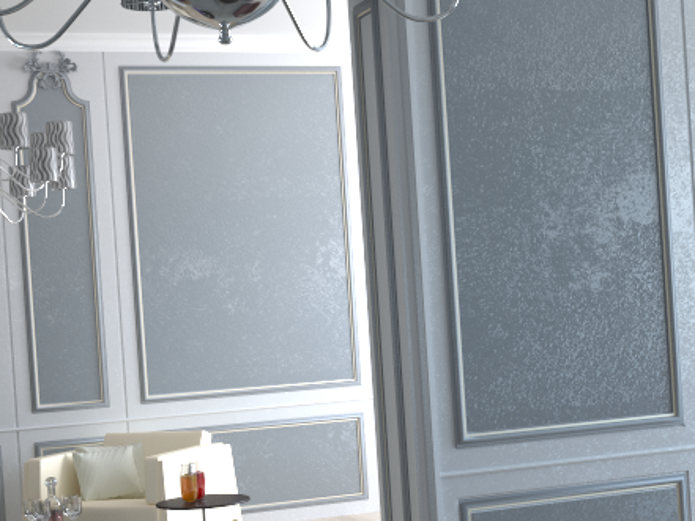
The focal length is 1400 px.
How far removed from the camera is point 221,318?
25.5 feet

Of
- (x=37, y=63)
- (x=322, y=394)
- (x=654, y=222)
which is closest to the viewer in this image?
(x=654, y=222)

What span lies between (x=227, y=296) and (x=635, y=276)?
3.65 metres

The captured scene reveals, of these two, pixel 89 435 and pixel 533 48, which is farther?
pixel 89 435

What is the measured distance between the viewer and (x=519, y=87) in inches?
173

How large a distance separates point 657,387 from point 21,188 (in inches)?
124

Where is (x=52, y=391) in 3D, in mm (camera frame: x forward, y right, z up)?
(7408, -1570, -697)

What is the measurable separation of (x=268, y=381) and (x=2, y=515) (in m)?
1.62

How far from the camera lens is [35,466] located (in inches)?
264

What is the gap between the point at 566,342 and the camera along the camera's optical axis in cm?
440

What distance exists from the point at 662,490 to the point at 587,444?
1.05 ft

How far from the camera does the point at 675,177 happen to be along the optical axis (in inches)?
180

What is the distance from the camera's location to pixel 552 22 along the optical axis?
14.6 feet

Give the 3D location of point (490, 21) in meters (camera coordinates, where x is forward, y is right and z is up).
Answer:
(4.36, 0.44, 0.74)

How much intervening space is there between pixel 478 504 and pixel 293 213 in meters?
3.91

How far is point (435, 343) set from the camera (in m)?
4.24

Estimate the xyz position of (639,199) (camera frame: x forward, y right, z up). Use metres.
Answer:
(4.52, 0.94, 0.20)

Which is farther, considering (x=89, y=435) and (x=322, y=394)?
(x=322, y=394)

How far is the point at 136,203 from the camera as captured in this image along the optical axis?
7.64m

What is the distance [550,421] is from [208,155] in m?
3.87

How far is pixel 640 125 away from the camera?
4.54 m

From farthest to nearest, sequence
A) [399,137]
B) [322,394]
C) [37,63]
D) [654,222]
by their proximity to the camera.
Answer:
1. [322,394]
2. [37,63]
3. [654,222]
4. [399,137]

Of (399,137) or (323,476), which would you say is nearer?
(399,137)
